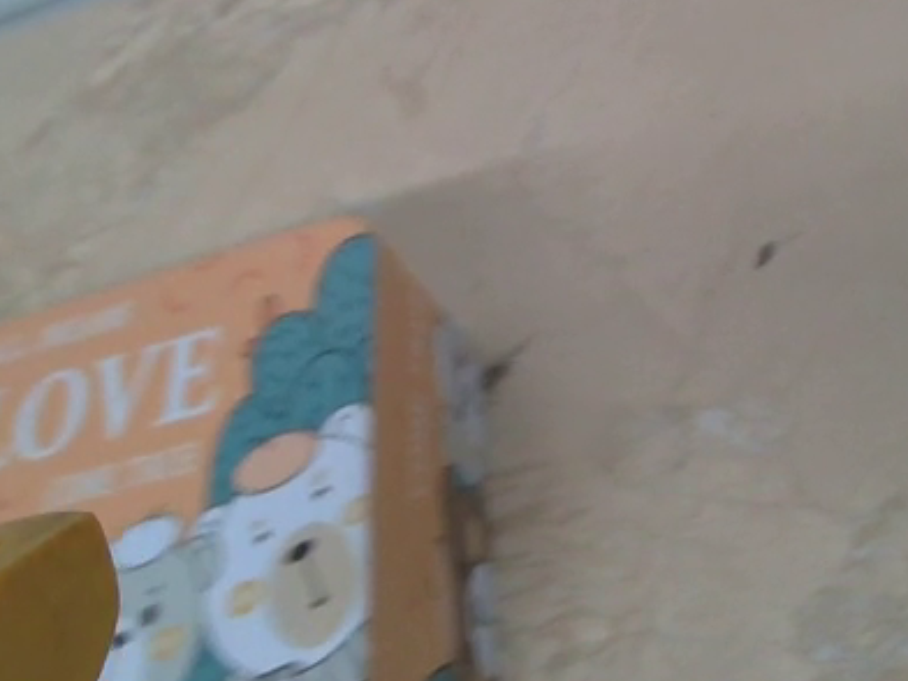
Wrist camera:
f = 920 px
What side-to-side motion aligns the claw with the box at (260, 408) (cm)?
Left 7.6 cm
How much more must the gripper move forward for its fingers to be level with the box (cm)?
Around 11.0 cm
